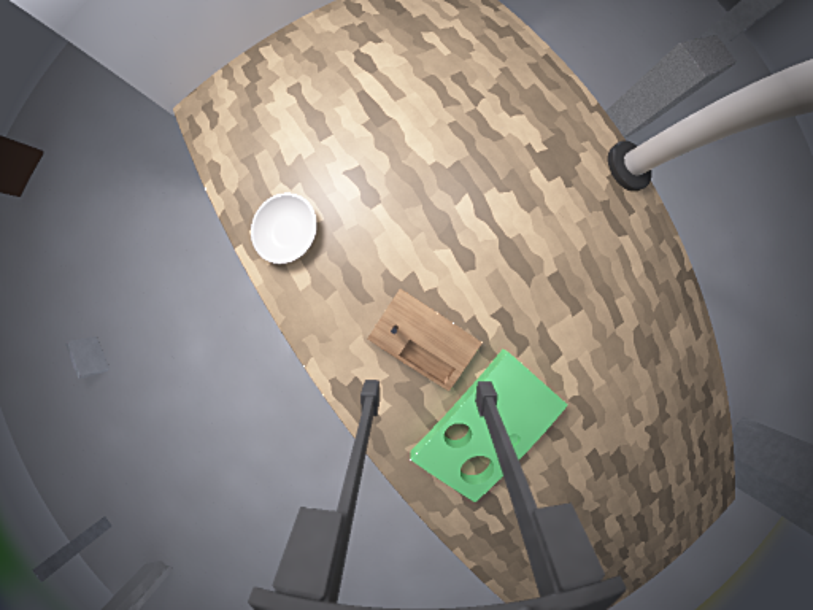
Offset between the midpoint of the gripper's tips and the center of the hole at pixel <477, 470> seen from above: 224mm
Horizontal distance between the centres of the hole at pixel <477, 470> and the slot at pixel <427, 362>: 184mm
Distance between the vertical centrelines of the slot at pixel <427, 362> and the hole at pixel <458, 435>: 115mm
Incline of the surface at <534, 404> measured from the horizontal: 0 deg
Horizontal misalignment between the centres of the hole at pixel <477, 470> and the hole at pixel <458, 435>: 69mm
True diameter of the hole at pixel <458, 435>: 40mm
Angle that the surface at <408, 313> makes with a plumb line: 90 deg
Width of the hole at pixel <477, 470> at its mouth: 52mm
